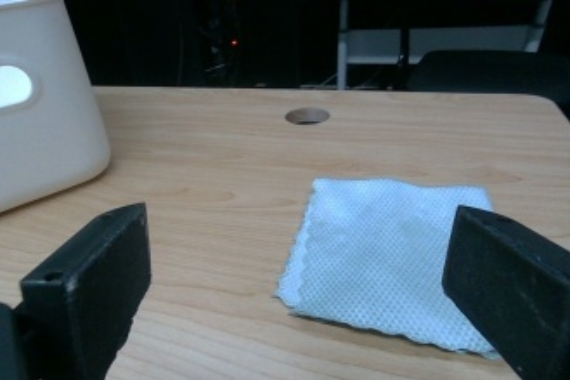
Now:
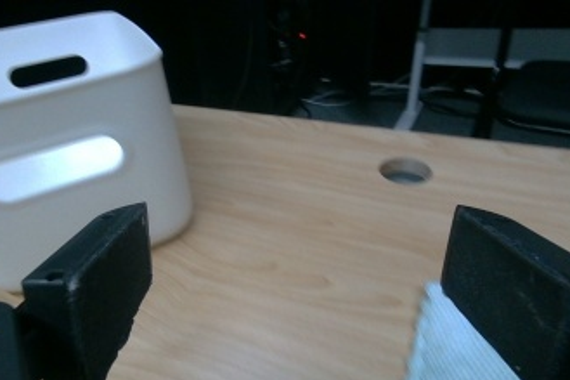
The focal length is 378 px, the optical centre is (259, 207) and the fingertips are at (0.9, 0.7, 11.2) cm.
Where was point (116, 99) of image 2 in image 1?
[22, 28]
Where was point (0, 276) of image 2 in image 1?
out of view
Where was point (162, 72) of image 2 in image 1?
[67, 10]
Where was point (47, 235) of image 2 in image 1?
out of view
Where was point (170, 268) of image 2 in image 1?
[91, 202]
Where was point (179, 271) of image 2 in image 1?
[99, 203]
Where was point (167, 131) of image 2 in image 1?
[76, 66]
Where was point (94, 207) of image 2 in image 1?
[5, 138]
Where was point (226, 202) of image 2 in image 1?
[145, 151]
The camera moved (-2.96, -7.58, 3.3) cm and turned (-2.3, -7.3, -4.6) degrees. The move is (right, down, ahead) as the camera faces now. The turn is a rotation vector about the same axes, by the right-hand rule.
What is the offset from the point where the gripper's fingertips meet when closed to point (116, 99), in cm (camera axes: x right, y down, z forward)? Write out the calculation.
Same point in image 1: (22, 28)
Lens distortion: small
With the camera's turn undone = (22, 28) rotated by (2.3, 7.3, 4.6) degrees = (95, 6)
Disparity in y = 6 - 99 = -93 px
Pixels from centre = 6 - 207 = -201 px
Depth = (focal length × move down - pixels from centre × move ahead) / disparity = (378 × (-7.58) - (-201) × 3.3) / (-93) = (-2865.24 - (-663.3)) / (-93) = -2201.94 / (-93) = 23.7 cm
Right of the camera = (x - centre x) × depth / focal length = (116 - 259) × 23.7 / 378 = -9.0 cm
Down from the camera = (y - centre y) × depth / focal length = (99 - 207) × 23.7 / 378 = -6.8 cm
Offset = (right, down, depth) - fingertips = (-9.0, -6.8, 23.7) - (0.9, 0.7, 11.2) = (-9.9, -7.5, 12.5) cm
Between the fingers? no
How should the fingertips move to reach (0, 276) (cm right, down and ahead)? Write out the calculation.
Same point in image 1: out of view, so can't triangulate
Estimated depth ≈ 26.8 cm
Right of the camera = (x - centre x) × depth / focal length = (0 - 259) × 26.8 / 378 = -18.4 cm
Down from the camera = (y - centre y) × depth / focal length = (276 - 207) × 26.8 / 378 = 4.9 cm
Offset = (right, down, depth) - fingertips = (-18.4, 4.9, 26.8) - (0.9, 0.7, 11.2) = (-19.3, 4.2, 15.6) cm
Between the fingers? no
